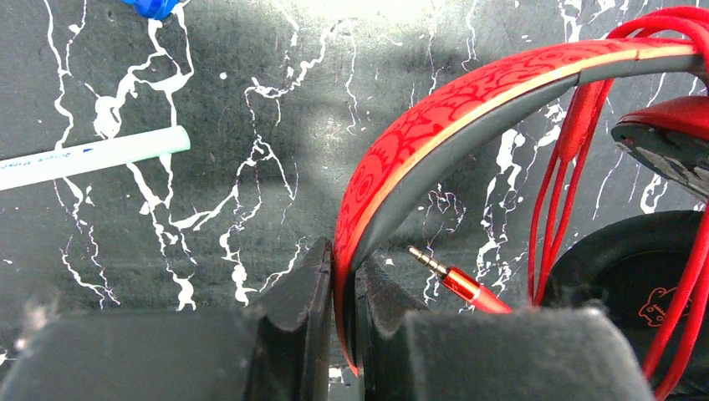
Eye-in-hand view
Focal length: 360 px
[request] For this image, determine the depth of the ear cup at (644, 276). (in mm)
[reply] 154 millimeters
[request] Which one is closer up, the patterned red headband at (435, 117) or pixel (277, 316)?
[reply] pixel (277, 316)
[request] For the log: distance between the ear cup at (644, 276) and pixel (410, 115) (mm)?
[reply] 131 millimeters
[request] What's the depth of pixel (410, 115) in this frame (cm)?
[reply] 10.9 centimeters
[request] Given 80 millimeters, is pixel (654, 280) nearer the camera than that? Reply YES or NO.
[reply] NO
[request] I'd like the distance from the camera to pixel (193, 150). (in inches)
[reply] 7.3 inches
